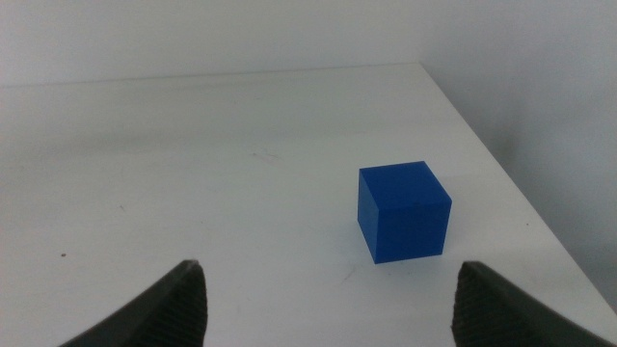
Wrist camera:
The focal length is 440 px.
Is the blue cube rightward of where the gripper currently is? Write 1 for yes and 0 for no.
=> 1
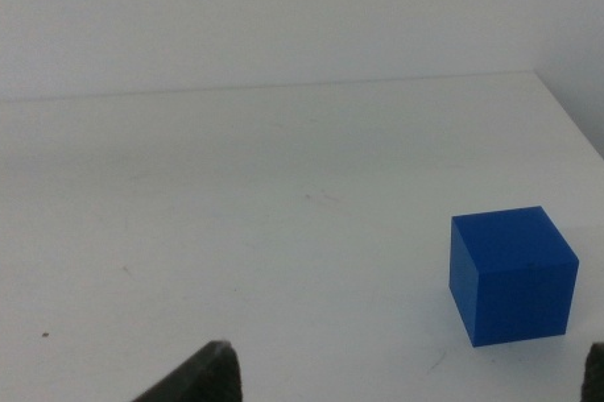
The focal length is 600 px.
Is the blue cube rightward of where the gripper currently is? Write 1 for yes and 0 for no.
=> 1
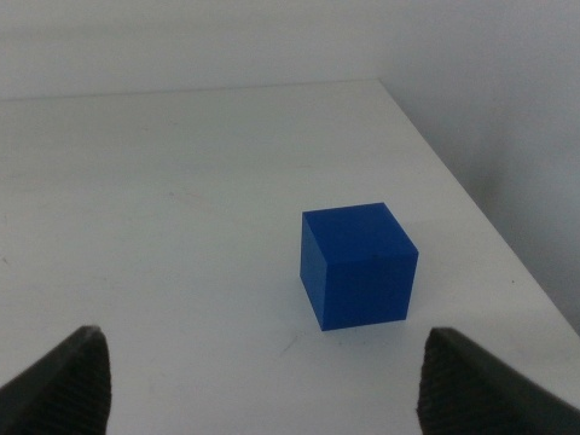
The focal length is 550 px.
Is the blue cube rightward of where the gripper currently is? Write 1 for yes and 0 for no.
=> 1
